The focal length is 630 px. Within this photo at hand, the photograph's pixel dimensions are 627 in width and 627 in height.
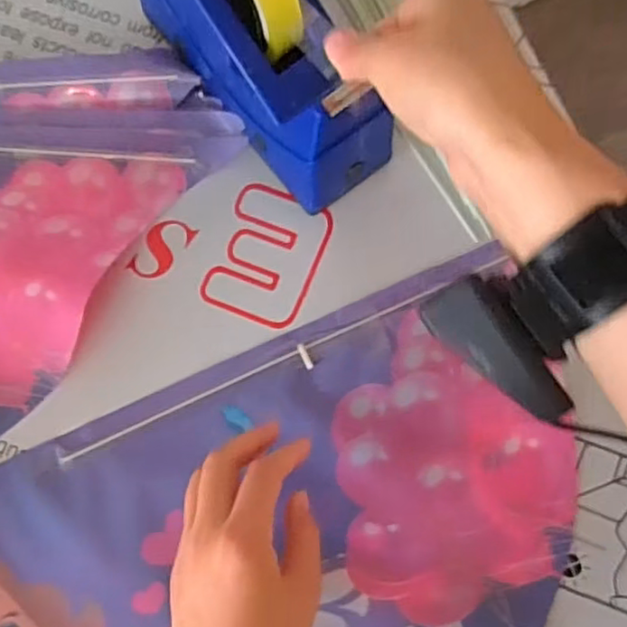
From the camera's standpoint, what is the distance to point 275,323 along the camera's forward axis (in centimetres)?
42.2

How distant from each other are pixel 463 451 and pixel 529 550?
7.0cm

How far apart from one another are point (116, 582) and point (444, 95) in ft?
1.072

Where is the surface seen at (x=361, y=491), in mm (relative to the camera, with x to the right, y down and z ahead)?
(29, 116, 387)

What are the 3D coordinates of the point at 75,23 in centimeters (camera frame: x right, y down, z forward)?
(-18.0, -20.8, 49.4)

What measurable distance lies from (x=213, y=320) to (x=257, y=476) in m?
0.142

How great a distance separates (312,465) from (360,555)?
6.2 cm

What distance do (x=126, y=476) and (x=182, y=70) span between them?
282 mm

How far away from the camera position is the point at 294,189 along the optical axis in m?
0.431

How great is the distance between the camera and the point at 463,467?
0.389 m

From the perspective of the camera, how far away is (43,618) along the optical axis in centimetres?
36.6

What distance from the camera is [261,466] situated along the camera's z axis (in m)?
0.318

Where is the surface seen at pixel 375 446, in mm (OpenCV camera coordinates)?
(37, 89, 395)

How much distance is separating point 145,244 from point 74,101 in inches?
4.49

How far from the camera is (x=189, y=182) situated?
17.81 inches

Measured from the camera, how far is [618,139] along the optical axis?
103.9cm

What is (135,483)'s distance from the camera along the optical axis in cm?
39.3

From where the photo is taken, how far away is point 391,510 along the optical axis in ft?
1.257
